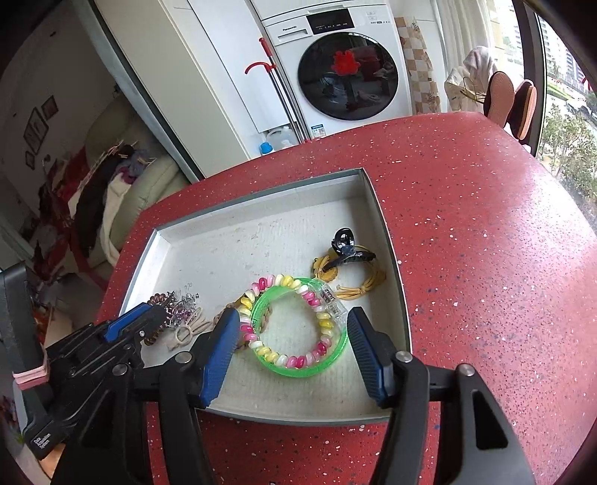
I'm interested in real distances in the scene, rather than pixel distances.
Straight-line distance, the spot at pixel (100, 254) to the spot at pixel (276, 426): 119.3 centimeters.
In camera coordinates, the spot at pixel (466, 221) has a depth of 17.0 centimeters.
Depth-wise, of the spot at pixel (370, 414) and the spot at pixel (100, 254), the nearer is the spot at pixel (370, 414).
Checking the spot at pixel (301, 346) against the spot at pixel (236, 117), the farther from the camera turns out to be the spot at pixel (236, 117).
The depth of the spot at pixel (276, 426) is 13.3 centimeters.
In this image, the depth of the spot at pixel (309, 276) is roughly 19.6 centimeters.
The actual distance between the spot at pixel (466, 221) and the spot at pixel (236, 117) is close to 100.8 centimeters.
